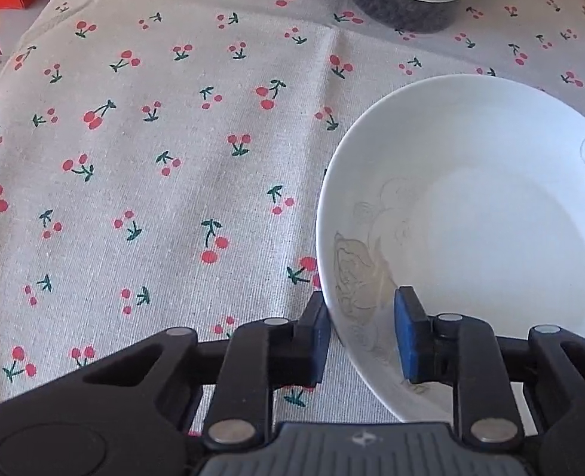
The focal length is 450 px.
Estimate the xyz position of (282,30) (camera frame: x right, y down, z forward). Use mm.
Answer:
(-8, -112, 224)

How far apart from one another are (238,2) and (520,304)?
0.22m

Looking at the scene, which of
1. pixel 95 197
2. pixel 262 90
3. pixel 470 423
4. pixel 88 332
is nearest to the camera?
pixel 470 423

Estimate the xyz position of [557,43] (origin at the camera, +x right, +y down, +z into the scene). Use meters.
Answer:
(0.179, -0.132, 0.244)

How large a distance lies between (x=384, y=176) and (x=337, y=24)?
10.9 centimetres

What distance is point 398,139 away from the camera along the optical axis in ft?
0.59

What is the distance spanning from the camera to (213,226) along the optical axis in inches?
7.13

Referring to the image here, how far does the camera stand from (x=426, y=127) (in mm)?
182

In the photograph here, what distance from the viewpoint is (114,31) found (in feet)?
0.71

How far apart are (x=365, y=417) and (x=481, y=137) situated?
13.3 cm

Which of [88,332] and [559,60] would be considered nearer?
[88,332]

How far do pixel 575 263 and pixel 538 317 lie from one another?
0.116 ft

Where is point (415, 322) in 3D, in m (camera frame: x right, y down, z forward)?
(0.031, 0.022, 0.108)

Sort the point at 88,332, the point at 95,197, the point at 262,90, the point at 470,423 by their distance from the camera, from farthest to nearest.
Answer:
the point at 262,90
the point at 95,197
the point at 88,332
the point at 470,423

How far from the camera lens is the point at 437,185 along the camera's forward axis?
0.609 feet

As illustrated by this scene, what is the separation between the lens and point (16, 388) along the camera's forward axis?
149 millimetres

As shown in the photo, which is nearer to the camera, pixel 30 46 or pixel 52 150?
pixel 52 150

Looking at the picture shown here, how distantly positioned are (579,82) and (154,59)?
0.26m

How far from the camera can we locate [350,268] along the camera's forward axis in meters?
0.17

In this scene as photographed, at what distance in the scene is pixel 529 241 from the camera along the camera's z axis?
18.2cm

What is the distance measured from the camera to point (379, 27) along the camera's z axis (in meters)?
0.23

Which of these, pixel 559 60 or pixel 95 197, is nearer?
pixel 95 197

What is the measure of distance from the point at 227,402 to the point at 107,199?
0.14 m
